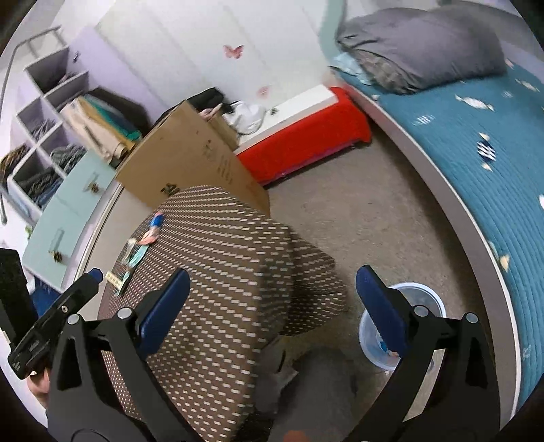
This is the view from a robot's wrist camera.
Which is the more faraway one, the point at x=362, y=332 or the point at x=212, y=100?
the point at x=212, y=100
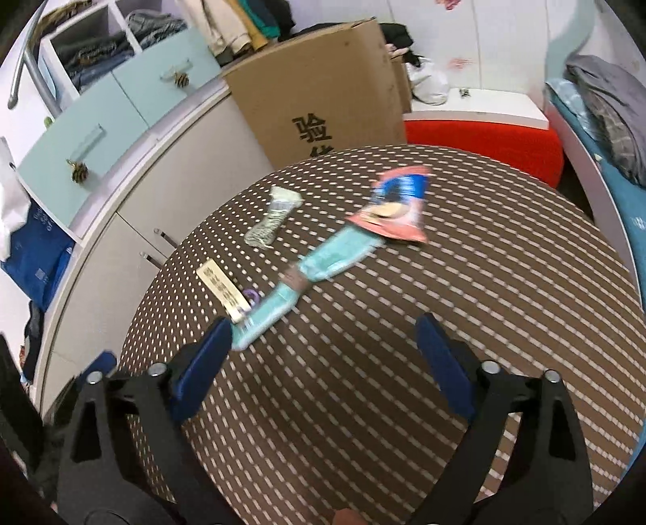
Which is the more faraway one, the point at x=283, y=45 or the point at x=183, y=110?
the point at x=183, y=110
